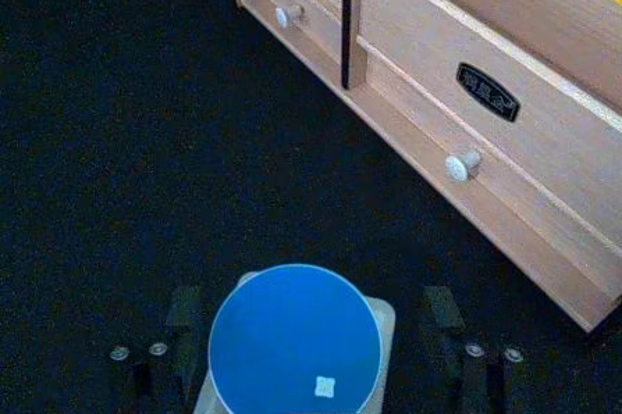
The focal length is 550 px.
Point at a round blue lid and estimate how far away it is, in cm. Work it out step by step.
Pixel: (294, 339)
Opposite edges: (209, 349), (378, 334)
Size in the image = √((378 − 209)² + (349 − 334)²) = 170 px
Real size ≈ 5.2 cm
Distance = focal length × real size ÷ size in the image = 550 × 5.2 ÷ 170 = 16.8 cm
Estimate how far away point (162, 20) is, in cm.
36.0
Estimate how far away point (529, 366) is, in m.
0.21
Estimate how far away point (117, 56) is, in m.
0.34
